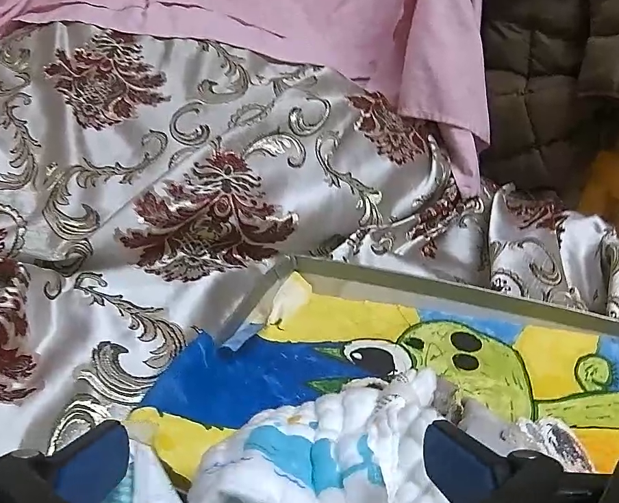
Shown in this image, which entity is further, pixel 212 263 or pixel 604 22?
pixel 604 22

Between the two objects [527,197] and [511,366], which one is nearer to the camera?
[511,366]

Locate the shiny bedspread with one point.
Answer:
(32, 257)

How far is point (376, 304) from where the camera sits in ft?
1.376

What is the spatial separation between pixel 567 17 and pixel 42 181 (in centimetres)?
71.8

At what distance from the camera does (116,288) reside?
40.3cm

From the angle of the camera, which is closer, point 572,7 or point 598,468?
point 598,468

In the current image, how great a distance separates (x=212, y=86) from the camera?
0.594 metres

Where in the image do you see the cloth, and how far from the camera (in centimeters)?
(313,490), 17.1 centimeters

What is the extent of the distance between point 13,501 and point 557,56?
0.799m

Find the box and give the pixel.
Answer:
(477, 289)

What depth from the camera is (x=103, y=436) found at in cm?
12.3

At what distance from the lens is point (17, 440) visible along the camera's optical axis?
232 millimetres

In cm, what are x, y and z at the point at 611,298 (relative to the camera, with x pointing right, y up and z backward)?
(28.4, -3.7, -42.1)

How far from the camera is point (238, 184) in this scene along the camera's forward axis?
0.491 m

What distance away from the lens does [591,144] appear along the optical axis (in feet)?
2.108

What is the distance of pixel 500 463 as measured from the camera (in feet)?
0.338

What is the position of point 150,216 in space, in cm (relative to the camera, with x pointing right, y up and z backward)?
(-13.7, 3.2, -43.1)

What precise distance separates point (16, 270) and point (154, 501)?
0.238 m

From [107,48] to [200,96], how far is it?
15.0 cm
